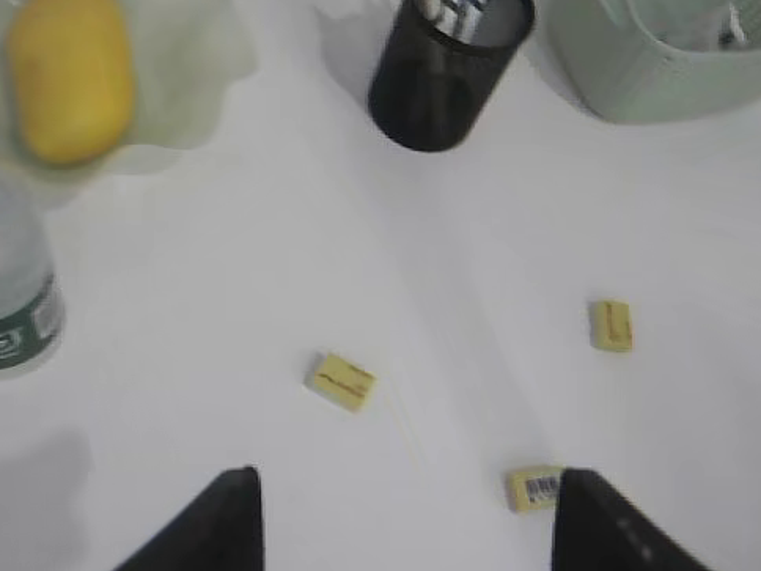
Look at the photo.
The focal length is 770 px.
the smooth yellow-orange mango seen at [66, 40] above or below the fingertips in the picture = Above
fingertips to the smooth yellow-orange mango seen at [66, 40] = Left 17.9 cm, up 6.1 cm, forward 34.5 cm
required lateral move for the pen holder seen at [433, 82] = Right
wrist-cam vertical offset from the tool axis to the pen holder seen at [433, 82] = Up 3.6 cm
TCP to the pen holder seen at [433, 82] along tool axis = 39.1 cm
